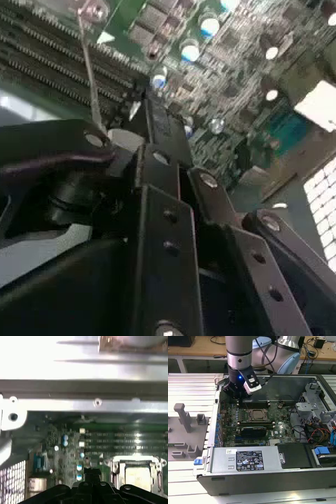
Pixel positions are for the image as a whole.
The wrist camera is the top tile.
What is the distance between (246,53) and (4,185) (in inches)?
6.20

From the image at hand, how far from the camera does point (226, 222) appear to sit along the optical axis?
10.9 cm

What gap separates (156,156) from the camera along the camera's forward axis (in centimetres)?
12.1

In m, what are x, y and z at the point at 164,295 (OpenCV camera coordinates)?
(-0.001, 0.020, 0.071)

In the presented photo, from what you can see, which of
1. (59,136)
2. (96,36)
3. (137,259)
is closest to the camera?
(137,259)

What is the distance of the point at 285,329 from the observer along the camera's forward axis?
0.08 meters

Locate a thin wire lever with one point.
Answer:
(89,60)

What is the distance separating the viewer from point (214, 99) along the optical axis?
22.5 cm

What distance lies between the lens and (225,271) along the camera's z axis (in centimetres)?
9.5

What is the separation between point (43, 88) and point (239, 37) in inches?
3.88

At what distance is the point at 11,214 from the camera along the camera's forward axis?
0.10 meters

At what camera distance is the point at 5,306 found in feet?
0.20

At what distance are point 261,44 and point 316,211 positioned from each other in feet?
0.26

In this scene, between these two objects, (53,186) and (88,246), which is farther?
(53,186)

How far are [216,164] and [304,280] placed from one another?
14.2cm

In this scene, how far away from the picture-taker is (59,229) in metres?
0.11

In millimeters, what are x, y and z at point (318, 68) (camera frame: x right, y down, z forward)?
(70, -47, 210)

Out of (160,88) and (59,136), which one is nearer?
(59,136)
